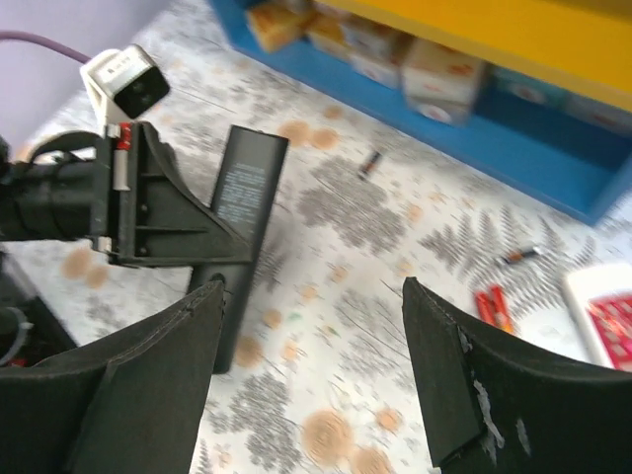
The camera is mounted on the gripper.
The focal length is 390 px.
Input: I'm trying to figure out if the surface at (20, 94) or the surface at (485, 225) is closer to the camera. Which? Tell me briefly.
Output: The surface at (485, 225) is in front.
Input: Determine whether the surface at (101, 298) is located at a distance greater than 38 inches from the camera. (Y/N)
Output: N.
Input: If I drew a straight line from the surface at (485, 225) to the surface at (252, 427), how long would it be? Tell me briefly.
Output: approx 11.0 inches
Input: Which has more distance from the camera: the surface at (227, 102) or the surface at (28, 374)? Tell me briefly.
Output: The surface at (227, 102).
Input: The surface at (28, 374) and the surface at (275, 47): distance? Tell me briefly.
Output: Approximately 20.9 inches.
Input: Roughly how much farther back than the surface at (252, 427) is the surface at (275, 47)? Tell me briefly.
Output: Around 6.7 inches, I think.
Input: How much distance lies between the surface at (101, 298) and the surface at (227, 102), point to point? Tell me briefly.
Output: Roughly 11.4 inches in a straight line.
